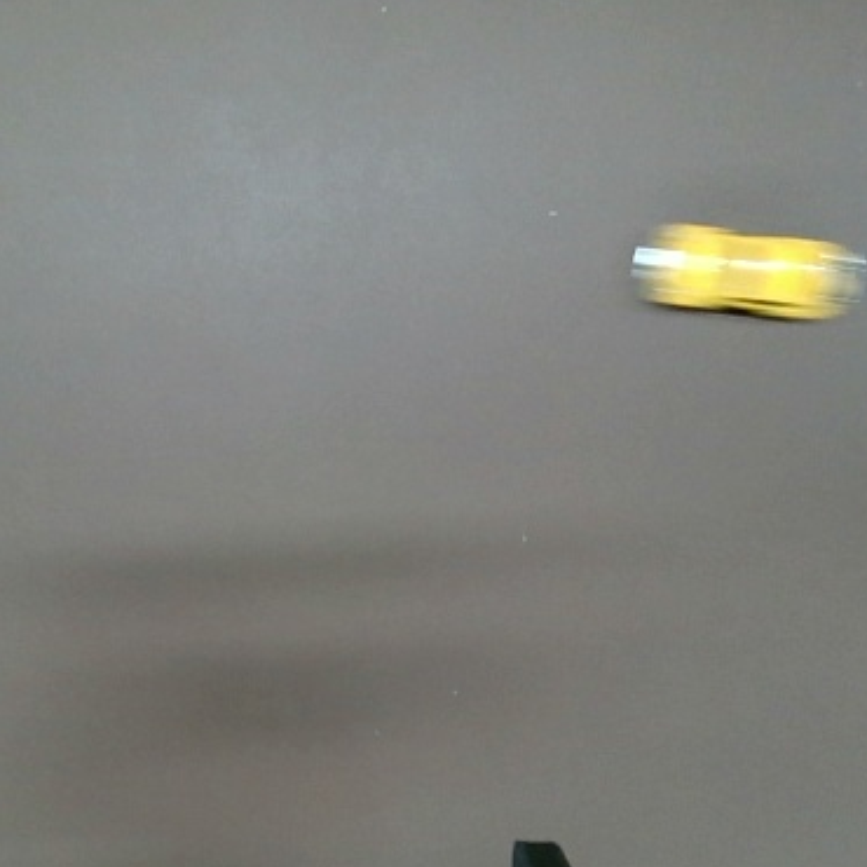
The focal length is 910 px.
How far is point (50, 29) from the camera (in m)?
0.515
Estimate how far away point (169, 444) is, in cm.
56.5
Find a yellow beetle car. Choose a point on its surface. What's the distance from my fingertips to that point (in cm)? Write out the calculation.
Where the fingertips would meet: at (247, 857), depth: about 16.4 cm
Yellow beetle car: at (690, 268), depth: about 53.7 cm
Ahead = object depth - fingertip depth = 53.7 - 16.4 = 37.3 cm
Right of the fingertips: about 23.9 cm
Down from the fingertips: about -20.8 cm
Straight-line distance = sqrt(ahead^2 + right^2 + down^2) = sqrt(37.3^2 + 23.9^2 + (-20.8)^2) = 48.9 cm
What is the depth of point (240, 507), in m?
0.572
